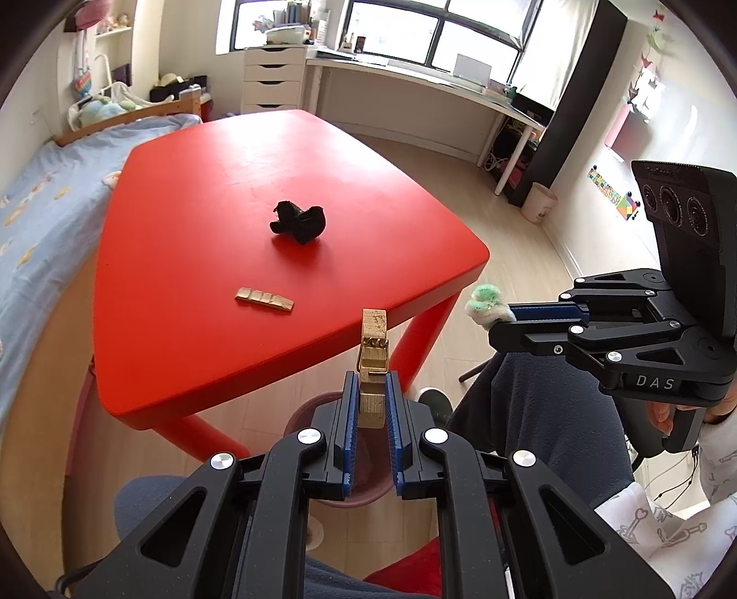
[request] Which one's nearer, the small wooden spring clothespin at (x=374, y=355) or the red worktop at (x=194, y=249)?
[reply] The small wooden spring clothespin
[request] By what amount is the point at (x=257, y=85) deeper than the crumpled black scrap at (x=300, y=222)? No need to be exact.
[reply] 76 centimetres
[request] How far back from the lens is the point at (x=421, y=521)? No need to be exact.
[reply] 54 centimetres
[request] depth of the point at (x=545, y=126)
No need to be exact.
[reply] 134 centimetres
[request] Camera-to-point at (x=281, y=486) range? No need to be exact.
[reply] 6 centimetres
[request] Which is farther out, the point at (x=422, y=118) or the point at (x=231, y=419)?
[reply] The point at (x=422, y=118)
